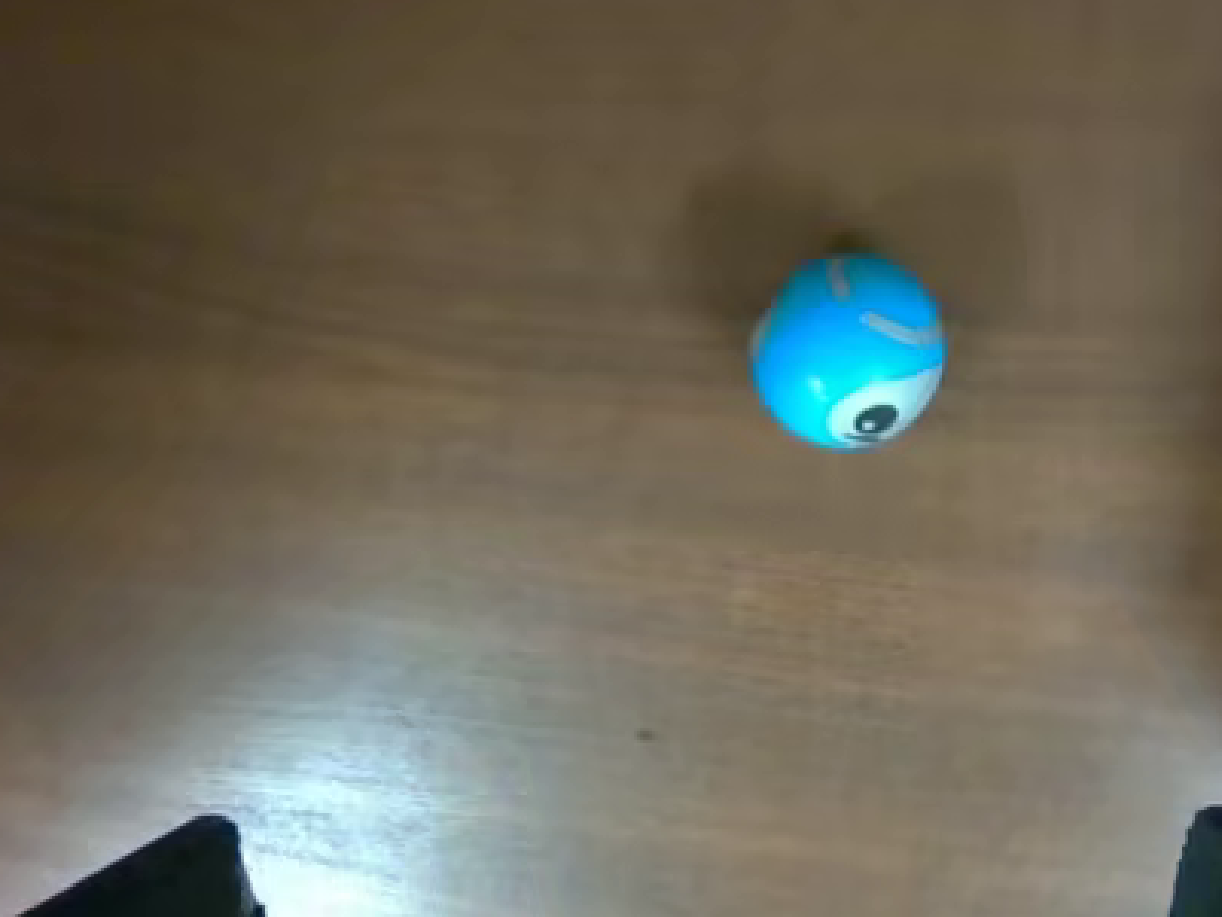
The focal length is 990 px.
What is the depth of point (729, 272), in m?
0.345
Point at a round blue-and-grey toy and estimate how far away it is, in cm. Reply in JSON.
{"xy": [848, 345], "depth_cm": 28.6}
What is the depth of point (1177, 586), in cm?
34.1
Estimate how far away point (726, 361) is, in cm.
35.1
